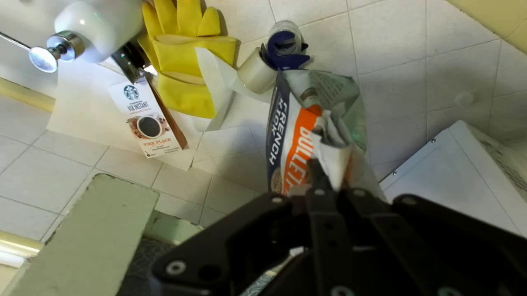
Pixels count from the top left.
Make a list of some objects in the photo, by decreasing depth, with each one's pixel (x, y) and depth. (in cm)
Starbucks coffee box: [154, 129], 57.9 cm
white appliance: [463, 169], 48.3 cm
yellow rubber glove: [173, 33], 44.7 cm
blue tape dispenser: [284, 48], 44.4 cm

